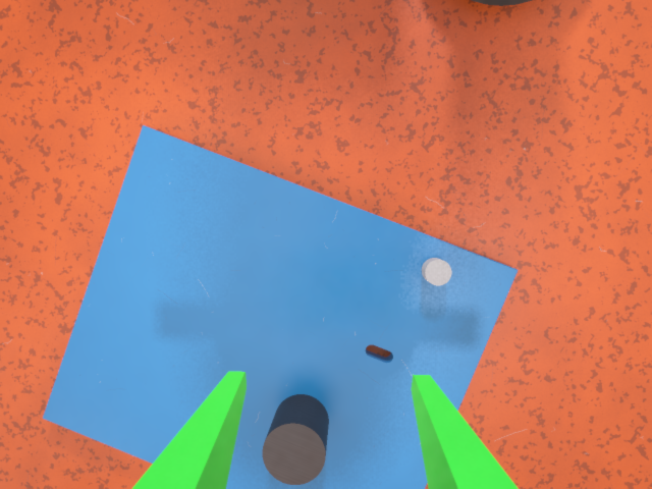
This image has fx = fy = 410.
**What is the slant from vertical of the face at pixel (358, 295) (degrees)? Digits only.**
90

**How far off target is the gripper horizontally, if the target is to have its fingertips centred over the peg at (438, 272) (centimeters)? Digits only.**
5.4

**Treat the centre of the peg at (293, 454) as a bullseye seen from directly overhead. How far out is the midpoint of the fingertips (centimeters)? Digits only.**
6.6

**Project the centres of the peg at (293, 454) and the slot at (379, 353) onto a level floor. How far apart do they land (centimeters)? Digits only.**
5.6

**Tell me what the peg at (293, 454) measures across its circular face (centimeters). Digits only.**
3.0

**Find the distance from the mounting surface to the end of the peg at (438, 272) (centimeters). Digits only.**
1.0

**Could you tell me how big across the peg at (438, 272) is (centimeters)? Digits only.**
1.3

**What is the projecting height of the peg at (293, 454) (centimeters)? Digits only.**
3.2

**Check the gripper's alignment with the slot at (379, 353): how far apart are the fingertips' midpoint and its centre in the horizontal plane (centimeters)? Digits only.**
3.3

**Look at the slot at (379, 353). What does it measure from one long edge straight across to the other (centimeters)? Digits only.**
0.7

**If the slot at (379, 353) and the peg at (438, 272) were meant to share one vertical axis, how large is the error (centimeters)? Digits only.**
5.3

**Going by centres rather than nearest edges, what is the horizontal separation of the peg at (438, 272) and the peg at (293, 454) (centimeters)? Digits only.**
10.9

